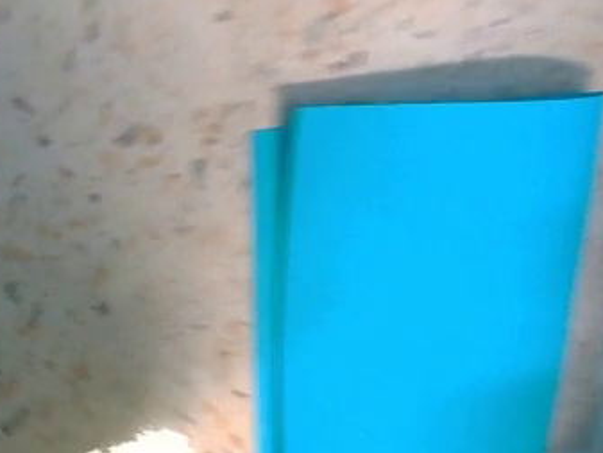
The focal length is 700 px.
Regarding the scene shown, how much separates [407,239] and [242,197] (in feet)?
0.125

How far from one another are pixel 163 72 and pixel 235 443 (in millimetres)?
60

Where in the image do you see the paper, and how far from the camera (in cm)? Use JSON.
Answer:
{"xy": [432, 292], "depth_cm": 13.6}

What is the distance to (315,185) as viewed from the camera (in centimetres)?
11.1

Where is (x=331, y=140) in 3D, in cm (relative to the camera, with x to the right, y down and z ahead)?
(0.5, -1.3, 11.1)

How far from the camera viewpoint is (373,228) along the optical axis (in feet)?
0.399

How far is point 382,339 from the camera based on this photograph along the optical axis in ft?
0.425

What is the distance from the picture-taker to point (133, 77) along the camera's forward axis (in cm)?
8.7

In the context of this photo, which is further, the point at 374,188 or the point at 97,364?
the point at 374,188

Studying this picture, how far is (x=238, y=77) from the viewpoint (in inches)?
3.85

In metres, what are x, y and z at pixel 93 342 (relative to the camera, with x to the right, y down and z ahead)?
(-0.028, 0.015, 0.091)

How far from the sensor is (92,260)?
0.089 metres

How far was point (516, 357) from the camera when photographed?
0.162 meters

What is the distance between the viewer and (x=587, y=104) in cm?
15.6

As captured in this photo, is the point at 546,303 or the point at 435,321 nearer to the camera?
the point at 435,321

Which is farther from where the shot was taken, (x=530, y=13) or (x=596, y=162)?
(x=596, y=162)

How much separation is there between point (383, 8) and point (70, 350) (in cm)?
7.1
